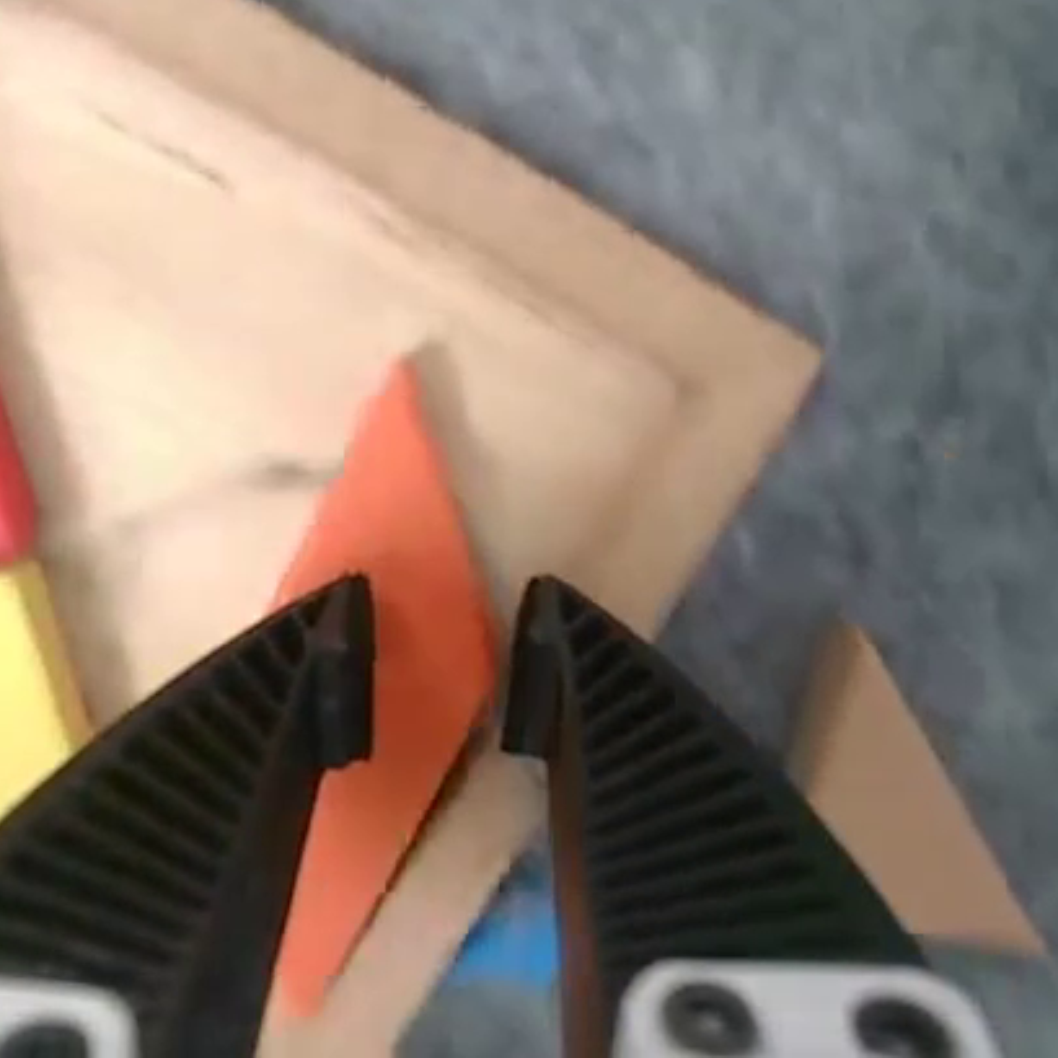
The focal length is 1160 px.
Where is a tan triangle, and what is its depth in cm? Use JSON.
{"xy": [893, 813], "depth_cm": 13.6}
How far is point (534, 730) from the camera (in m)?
0.117
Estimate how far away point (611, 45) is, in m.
0.125
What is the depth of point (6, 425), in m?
0.124
